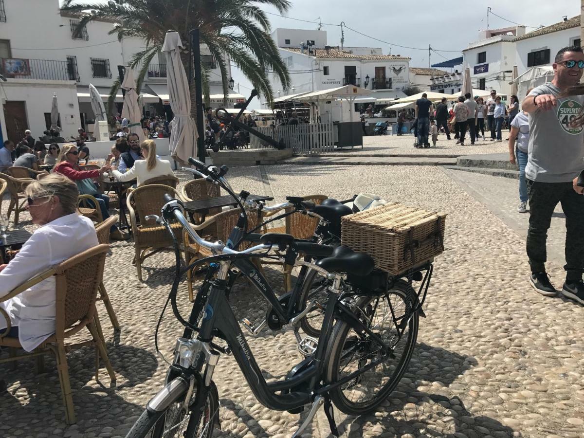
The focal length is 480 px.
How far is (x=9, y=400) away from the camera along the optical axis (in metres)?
2.89

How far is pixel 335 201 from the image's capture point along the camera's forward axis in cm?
325

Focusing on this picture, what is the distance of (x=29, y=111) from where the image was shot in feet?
90.1

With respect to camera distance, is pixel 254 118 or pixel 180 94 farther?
pixel 254 118

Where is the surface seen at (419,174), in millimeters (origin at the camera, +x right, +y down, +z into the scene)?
(2926, -1013, 10992)

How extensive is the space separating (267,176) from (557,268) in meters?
8.63

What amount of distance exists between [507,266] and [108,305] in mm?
3692

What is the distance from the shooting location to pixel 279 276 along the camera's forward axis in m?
4.84

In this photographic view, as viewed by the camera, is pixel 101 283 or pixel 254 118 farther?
pixel 254 118

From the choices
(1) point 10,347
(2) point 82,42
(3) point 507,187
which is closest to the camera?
(1) point 10,347

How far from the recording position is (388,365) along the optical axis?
300cm

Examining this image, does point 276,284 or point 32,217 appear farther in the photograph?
point 276,284

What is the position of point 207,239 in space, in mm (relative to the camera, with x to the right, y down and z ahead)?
(-914, 224, 5172)

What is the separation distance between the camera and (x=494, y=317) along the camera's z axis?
11.9ft

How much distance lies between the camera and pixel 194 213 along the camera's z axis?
5285mm

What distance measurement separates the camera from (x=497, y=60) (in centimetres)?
4303

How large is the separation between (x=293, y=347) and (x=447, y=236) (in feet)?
10.8

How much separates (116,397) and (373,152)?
45.5 feet

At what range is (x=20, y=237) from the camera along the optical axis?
3812mm

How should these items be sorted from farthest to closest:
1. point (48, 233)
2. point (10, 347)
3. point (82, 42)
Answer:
point (82, 42) → point (10, 347) → point (48, 233)

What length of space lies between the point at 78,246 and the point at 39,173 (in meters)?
6.75

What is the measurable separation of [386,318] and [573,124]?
7.34 ft

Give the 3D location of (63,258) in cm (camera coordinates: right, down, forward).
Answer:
(-124, 21, 260)
